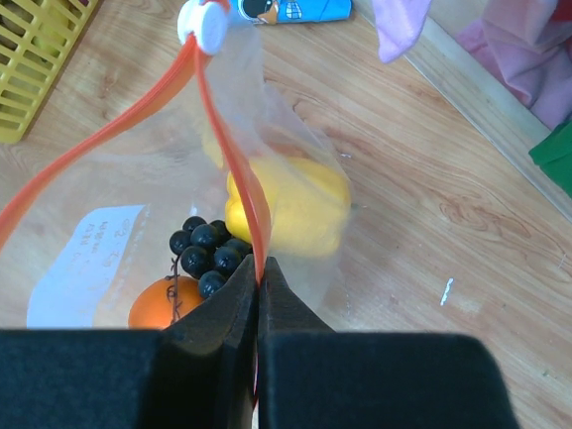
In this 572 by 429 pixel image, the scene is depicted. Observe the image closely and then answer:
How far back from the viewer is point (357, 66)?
37.5 centimetres

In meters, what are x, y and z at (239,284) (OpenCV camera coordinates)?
(-0.013, 0.020, 0.109)

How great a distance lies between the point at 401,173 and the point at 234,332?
317 mm

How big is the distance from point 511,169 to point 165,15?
377mm

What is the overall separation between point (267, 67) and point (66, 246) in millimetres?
280

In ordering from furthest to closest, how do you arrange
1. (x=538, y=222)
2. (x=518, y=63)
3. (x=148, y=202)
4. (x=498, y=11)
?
(x=148, y=202), (x=538, y=222), (x=518, y=63), (x=498, y=11)

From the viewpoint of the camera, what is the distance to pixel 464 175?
0.358 m

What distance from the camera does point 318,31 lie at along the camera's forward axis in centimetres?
38.2

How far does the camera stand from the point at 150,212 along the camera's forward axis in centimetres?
39.2

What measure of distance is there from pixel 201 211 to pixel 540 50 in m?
0.308

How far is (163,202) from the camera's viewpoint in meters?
0.392

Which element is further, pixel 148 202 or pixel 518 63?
pixel 148 202

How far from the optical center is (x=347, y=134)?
37.2cm

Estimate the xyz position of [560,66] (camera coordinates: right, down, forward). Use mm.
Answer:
(216, -116, 305)

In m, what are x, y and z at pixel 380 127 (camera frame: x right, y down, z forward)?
(0.090, -0.083, 0.369)

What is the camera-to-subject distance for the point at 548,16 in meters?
0.198

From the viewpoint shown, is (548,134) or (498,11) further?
(548,134)

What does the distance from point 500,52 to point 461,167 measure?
0.105 metres

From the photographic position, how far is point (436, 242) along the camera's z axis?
357 mm

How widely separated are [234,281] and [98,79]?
385 mm

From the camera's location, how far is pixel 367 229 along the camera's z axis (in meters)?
0.365

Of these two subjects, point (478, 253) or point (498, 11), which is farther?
point (478, 253)

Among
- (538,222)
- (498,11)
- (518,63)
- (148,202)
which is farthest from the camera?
(148,202)
